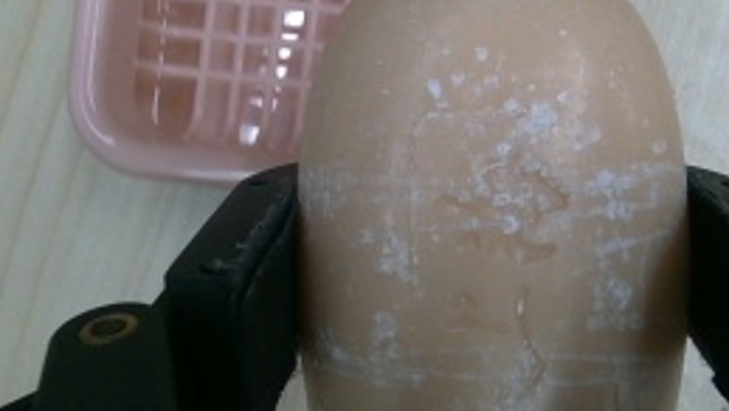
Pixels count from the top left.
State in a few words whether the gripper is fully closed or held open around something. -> Open around an object
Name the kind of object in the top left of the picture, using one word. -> Basket
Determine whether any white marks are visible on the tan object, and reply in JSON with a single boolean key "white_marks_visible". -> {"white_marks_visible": true}
Is the point at <325, 209> more distant from the camera than 5 cm? -> yes
Estimate how far from the lens the point at <493, 223> is. Answer in cm. -> 7.3 cm
